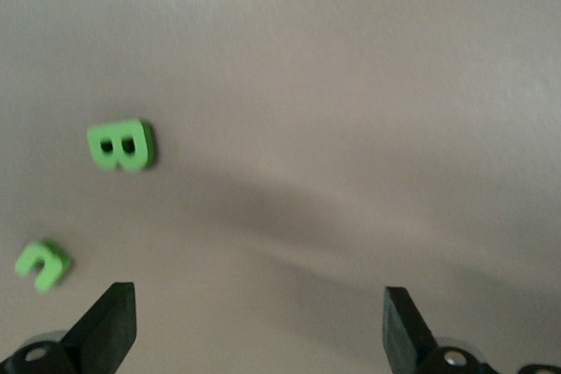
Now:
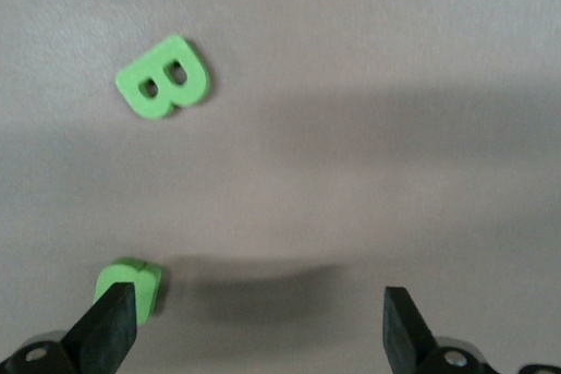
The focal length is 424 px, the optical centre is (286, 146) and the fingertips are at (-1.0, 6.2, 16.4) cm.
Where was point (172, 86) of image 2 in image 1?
[122, 152]
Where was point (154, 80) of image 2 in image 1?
[112, 141]
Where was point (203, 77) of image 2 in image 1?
[144, 156]
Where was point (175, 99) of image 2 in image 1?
[123, 162]
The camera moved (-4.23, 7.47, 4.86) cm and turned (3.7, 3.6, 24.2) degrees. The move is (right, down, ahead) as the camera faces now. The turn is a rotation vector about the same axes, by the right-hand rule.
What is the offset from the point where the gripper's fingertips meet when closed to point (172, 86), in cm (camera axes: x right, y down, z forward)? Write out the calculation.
In image 1: (122, 152)
Lens distortion: small
Corrected for the turn = (122, 152) rotated by (-3.7, -3.6, -24.2) degrees = (113, 254)
Shift in y = 254 - 86 = 168 px
Pixels from centre = 254 - 146 = 108 px
Depth = (focal length · move down - pixels from centre · move ahead) / shift = (424 · 7.47 - 108 · 4.86) / 168 = (3167.28 - 524.88) / 168 = 2642.4 / 168 = 15.7 cm
Right of the camera = (x - centre x) · depth / focal length = (172 - 286) · 15.7 / 424 = -4.2 cm
Down from the camera = (y - centre y) · depth / focal length = (86 - 146) · 15.7 / 424 = -2.2 cm
Offset = (right, down, depth) - fingertips = (-4.2, -2.2, 15.7) - (-1.0, 6.2, 16.4) = (-3.2, -8.4, -0.7) cm
Would closing now pinch that exact spot? no
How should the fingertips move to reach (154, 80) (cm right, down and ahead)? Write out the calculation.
In image 1: (112, 141)
Lens distortion: small
Corrected for the turn = (112, 141) rotated by (-3.7, -3.6, -24.2) degrees = (99, 248)
Shift in y = 248 - 80 = 168 px
Pixels from centre = 248 - 146 = 102 px
Depth = (focal length · move down - pixels from centre · move ahead) / shift = (424 · 7.47 - 102 · 4.86) / 168 = (3167.28 - 495.72) / 168 = 2671.56 / 168 = 15.9 cm
Right of the camera = (x - centre x) · depth / focal length = (154 - 286) · 15.9 / 424 = -5.0 cm
Down from the camera = (y - centre y) · depth / focal length = (80 - 146) · 15.9 / 424 = -2.5 cm
Offset = (right, down, depth) - fingertips = (-5.0, -2.5, 15.9) - (-1.0, 6.2, 16.4) = (-4.0, -8.7, -0.5) cm
Would closing now pinch that exact spot? no
